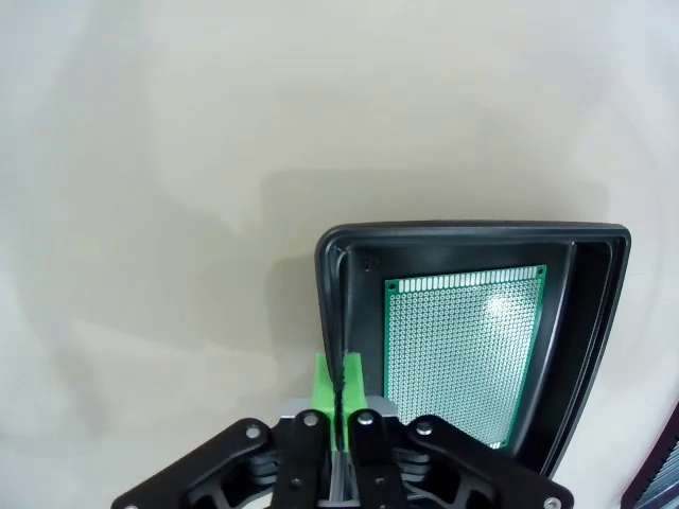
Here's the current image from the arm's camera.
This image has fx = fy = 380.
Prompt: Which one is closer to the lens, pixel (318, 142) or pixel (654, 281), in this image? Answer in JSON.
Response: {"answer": "pixel (318, 142)"}

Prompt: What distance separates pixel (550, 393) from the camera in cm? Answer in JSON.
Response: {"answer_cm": 18.2}

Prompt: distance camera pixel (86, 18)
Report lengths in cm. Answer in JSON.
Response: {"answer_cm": 10.9}

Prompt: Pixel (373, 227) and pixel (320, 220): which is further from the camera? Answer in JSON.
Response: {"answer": "pixel (320, 220)"}

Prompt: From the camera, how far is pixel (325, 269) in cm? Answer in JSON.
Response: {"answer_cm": 11.6}

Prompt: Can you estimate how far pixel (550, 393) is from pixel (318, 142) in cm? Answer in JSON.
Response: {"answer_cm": 17.8}

